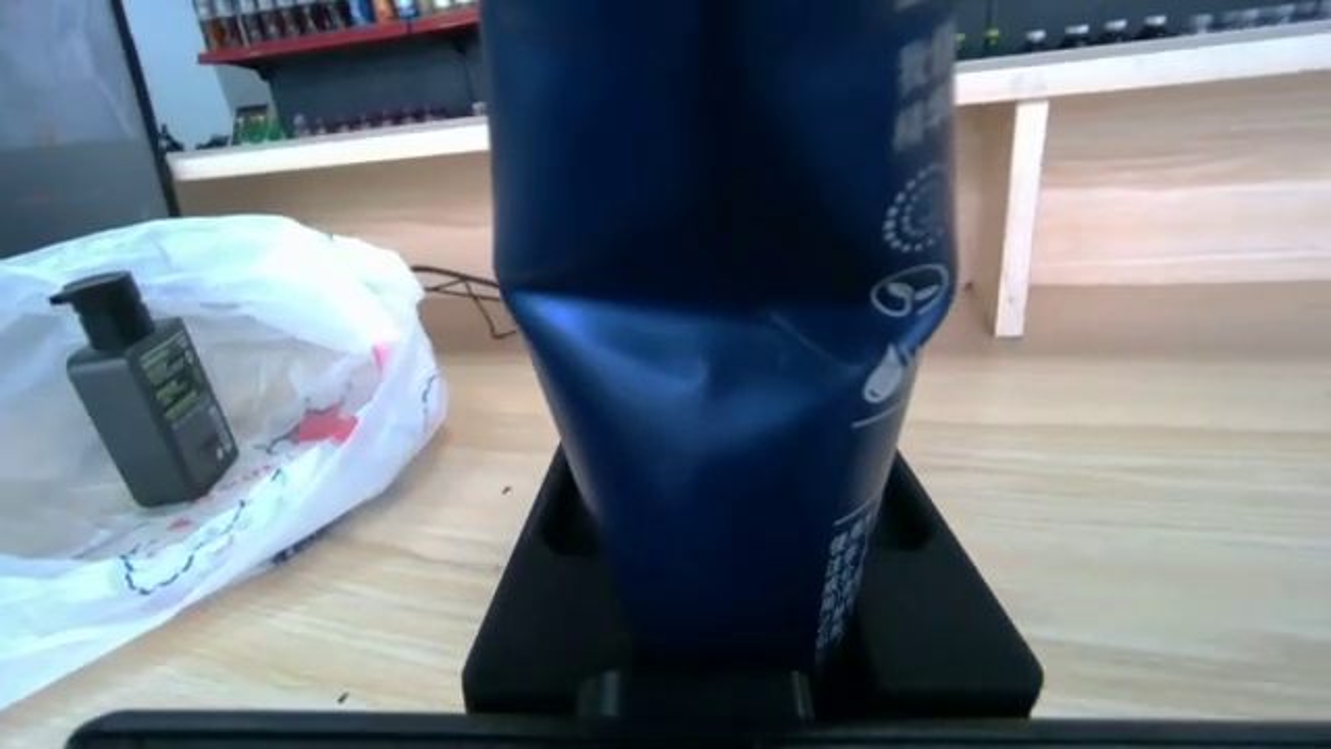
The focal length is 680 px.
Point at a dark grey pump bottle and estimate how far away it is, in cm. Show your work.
Location: (136, 371)
Edges: (94, 277), (192, 498)
Apparent span = sqrt((192 - 94)^2 + (498 - 277)^2) = 242 px
Actual span: about 13.9 cm
Depth = focal length * actual span / apparent span = 680 * 13.9 / 242 = 39.1 cm
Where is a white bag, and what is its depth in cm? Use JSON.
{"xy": [294, 298], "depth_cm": 47.3}
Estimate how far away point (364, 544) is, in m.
0.36
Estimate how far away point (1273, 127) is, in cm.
46.5
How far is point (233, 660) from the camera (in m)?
0.30
